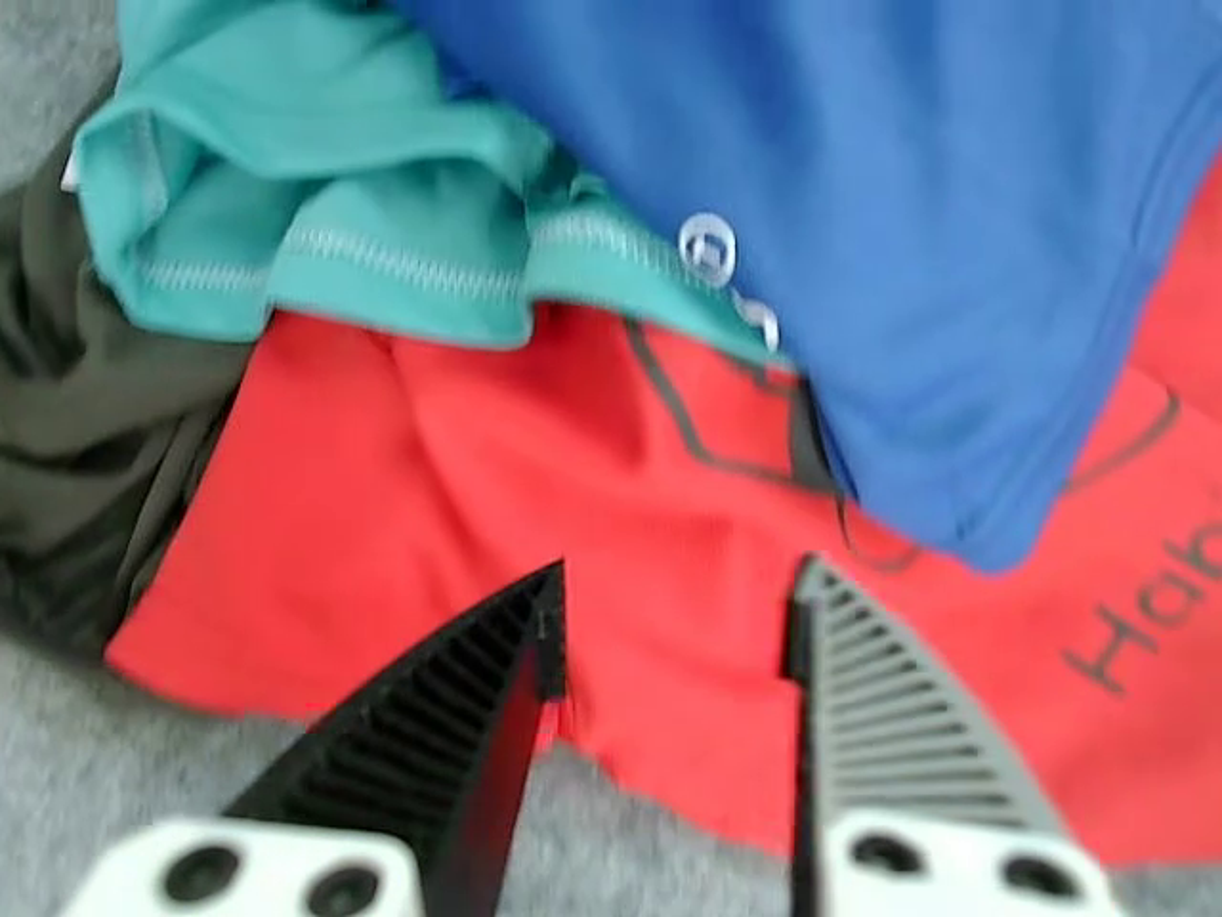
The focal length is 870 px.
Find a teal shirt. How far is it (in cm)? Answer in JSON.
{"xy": [327, 191], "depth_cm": 20.8}
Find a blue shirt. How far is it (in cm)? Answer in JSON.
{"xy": [898, 213], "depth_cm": 19.1}
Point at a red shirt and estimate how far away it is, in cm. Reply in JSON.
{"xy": [575, 480], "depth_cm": 21.4}
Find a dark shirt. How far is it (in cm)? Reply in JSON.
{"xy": [77, 440], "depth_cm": 23.3}
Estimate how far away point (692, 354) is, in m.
0.209
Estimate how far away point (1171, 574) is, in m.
0.225
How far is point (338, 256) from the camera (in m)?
0.205
